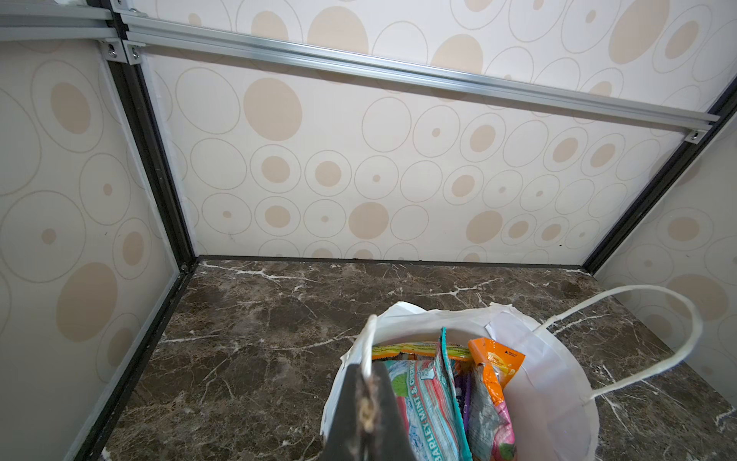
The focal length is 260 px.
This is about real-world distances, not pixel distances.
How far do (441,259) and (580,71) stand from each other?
50.0 centimetres

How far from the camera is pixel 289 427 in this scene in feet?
1.242

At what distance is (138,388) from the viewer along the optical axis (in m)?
0.387

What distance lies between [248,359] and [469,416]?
14.71 inches

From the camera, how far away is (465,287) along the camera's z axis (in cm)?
66.5

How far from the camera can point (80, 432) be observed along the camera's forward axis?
370 mm

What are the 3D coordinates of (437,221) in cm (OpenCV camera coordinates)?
(19.4, -2.3, 69.4)

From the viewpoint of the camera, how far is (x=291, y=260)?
64.7 cm

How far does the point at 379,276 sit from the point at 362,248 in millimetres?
95

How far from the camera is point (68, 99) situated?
33.5 centimetres

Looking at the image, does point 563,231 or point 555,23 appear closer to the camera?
point 555,23

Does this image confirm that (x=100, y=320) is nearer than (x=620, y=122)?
Yes

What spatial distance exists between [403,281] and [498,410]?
447 mm

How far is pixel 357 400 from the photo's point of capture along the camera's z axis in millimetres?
74

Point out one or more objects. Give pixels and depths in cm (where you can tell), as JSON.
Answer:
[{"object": "white cord handle", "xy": [369, 346]}, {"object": "bag", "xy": [549, 379], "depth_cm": 25.4}]

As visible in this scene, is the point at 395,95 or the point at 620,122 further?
the point at 620,122

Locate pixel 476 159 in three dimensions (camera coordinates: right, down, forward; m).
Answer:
(0.261, -0.157, 0.603)

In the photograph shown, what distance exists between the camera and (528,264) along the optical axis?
812mm
